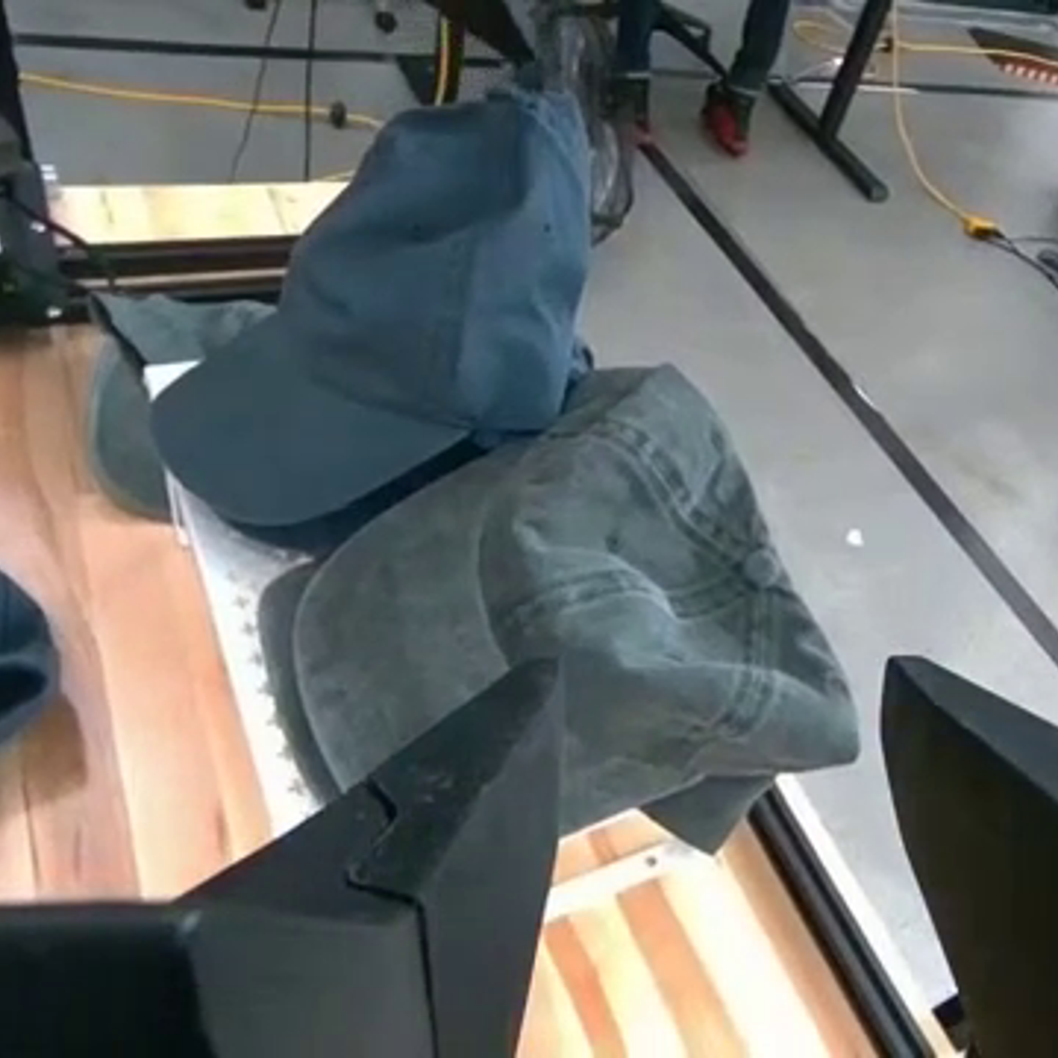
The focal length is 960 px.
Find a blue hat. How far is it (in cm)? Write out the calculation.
Position in the image: (409, 357)
Edge pixels: (259, 525), (583, 137)
Apparent size = √((583 − 259)² + (525 − 137)²) = 505 px
Actual size ≈ 22.2 cm
Depth = focal length × actual size / apparent size = 960 × 22.2 / 505 = 42.2 cm
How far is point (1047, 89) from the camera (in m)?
4.321
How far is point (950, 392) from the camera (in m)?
2.533
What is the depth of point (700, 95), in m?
3.370
